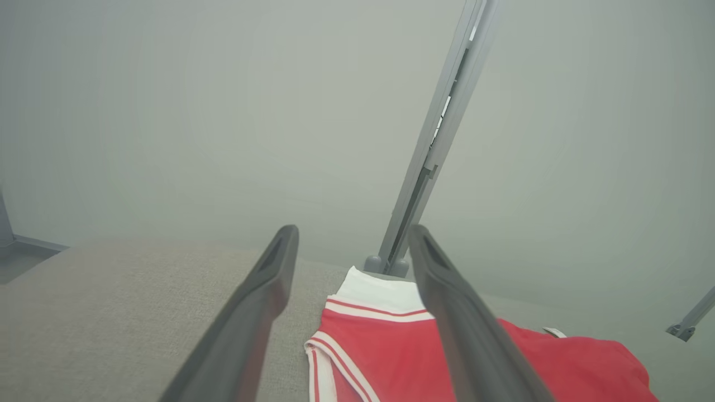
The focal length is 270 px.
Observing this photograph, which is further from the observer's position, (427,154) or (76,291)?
(427,154)

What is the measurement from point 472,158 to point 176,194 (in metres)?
0.698

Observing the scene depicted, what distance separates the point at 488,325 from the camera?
0.066 metres

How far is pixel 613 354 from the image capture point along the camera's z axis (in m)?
0.338

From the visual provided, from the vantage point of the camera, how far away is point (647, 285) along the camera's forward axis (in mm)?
770

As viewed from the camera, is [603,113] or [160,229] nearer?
[603,113]

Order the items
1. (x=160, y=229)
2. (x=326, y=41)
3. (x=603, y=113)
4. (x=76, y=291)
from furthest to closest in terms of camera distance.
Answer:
(x=160, y=229), (x=603, y=113), (x=326, y=41), (x=76, y=291)

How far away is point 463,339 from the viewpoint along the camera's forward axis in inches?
2.59

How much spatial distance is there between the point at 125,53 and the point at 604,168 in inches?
42.27

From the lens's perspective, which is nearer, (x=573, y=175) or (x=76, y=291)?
(x=76, y=291)

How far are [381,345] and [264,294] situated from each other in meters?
0.242

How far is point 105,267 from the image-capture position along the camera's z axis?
30.4cm

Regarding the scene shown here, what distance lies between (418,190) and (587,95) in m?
0.414

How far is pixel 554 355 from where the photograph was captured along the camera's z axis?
0.327 m

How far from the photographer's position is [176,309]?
27.0 centimetres

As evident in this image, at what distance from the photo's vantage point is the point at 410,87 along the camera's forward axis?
55.5 centimetres

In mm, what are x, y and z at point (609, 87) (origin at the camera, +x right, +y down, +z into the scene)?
(543, -273, 559)

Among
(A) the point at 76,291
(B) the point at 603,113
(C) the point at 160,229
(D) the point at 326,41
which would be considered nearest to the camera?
(A) the point at 76,291

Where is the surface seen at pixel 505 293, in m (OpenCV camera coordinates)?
(0.429, 0.228, 0.782)

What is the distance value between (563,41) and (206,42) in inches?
27.73

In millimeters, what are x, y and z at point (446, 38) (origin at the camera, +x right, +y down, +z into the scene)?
(173, -343, 520)

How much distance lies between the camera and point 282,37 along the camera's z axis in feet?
1.682

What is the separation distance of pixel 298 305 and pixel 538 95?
2.072 ft
